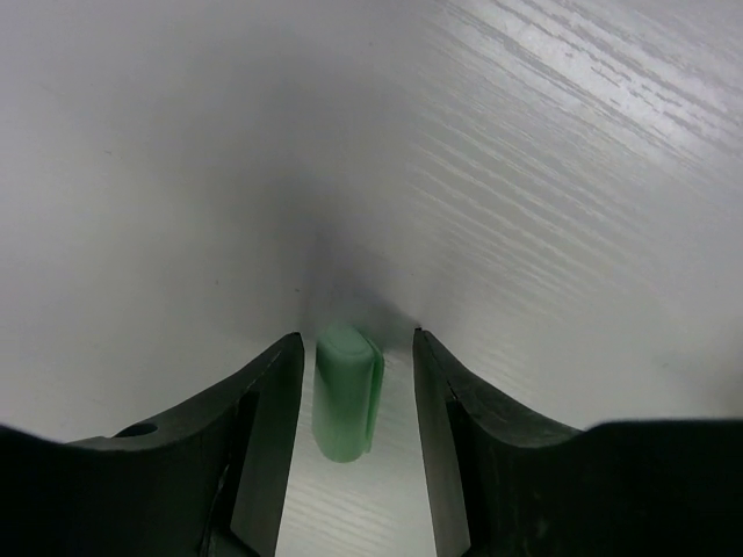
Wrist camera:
Prompt: Please work out how wide the small green cap at column 346, row 392 is. Use m.
Response: 0.022m

Prompt: the depth at the small green cap at column 346, row 392 in m?
Response: 0.142m

